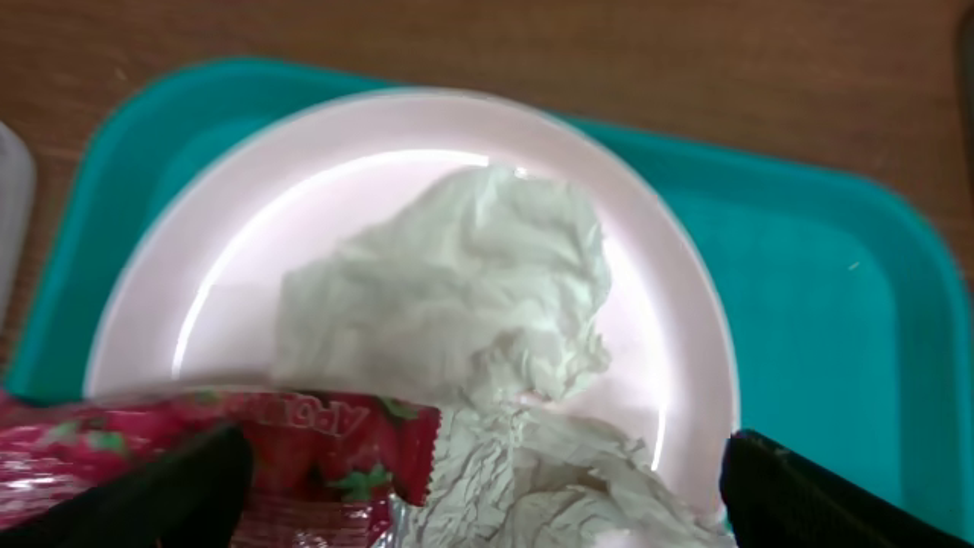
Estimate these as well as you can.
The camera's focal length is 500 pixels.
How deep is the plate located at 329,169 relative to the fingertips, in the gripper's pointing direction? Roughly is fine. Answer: approx. 8 centimetres
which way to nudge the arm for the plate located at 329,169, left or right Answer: left
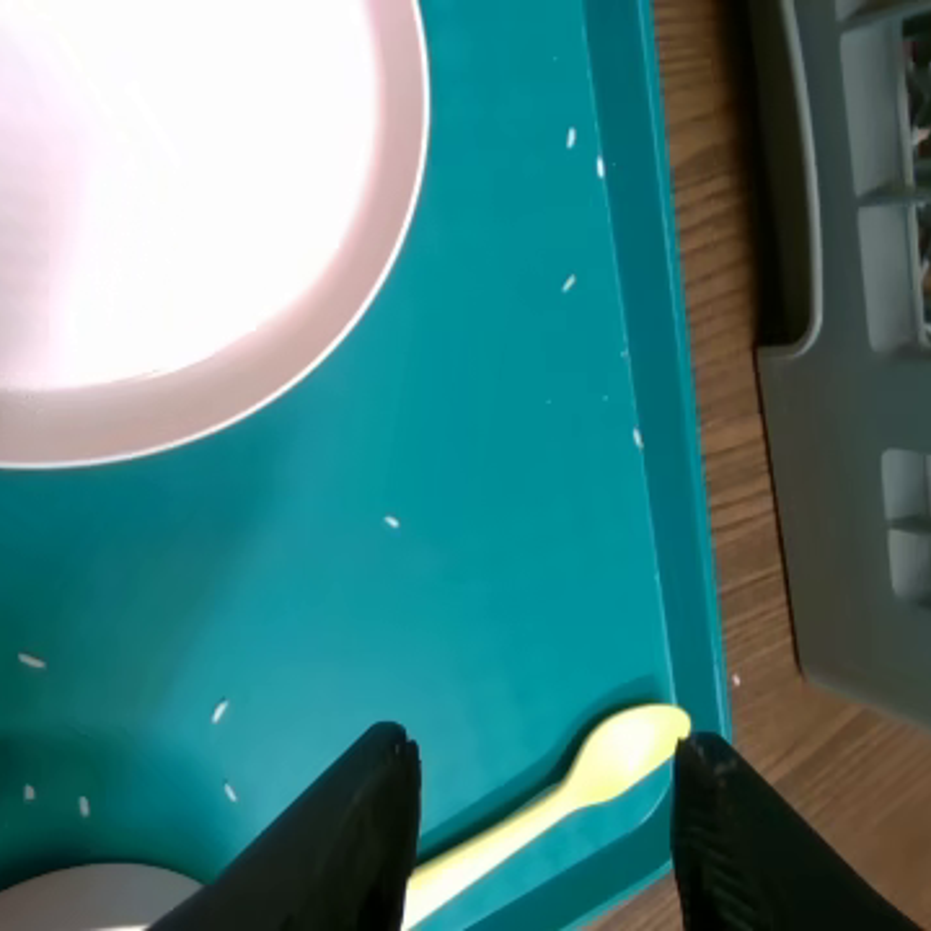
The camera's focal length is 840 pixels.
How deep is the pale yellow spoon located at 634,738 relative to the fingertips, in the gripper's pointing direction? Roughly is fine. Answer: approx. 17 centimetres
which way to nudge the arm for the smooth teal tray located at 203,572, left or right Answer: left
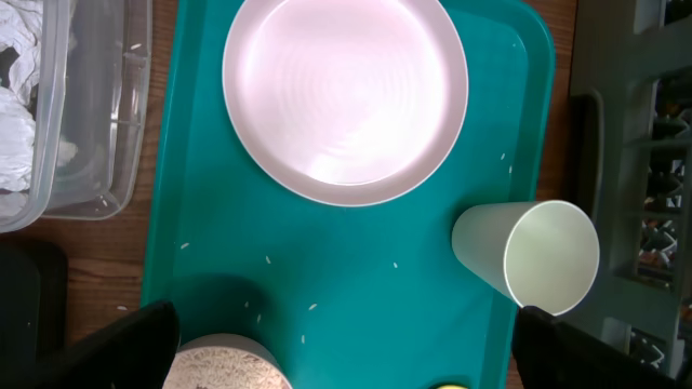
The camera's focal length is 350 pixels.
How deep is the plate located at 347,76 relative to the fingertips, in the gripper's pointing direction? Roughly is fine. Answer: approx. 22 centimetres
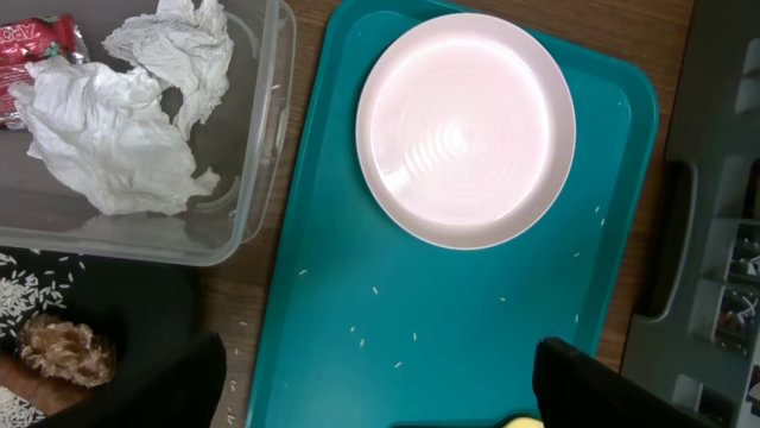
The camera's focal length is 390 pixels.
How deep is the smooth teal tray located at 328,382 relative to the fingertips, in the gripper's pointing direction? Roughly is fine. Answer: approx. 16 centimetres
